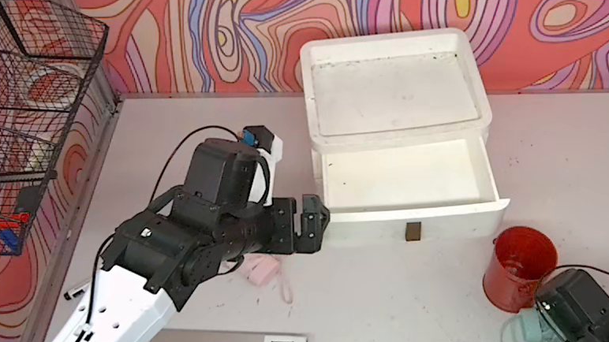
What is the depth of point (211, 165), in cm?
54.3
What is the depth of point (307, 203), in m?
0.671
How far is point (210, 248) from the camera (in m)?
0.518
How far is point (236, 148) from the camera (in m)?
0.582
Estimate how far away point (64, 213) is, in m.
1.088
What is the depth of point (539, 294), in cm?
65.9
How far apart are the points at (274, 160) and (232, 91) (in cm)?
61.2
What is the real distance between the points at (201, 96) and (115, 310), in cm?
84.2
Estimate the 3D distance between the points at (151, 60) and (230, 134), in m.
0.647
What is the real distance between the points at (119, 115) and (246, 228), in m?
0.730
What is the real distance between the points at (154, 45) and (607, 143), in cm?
92.5
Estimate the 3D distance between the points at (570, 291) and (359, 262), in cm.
34.9
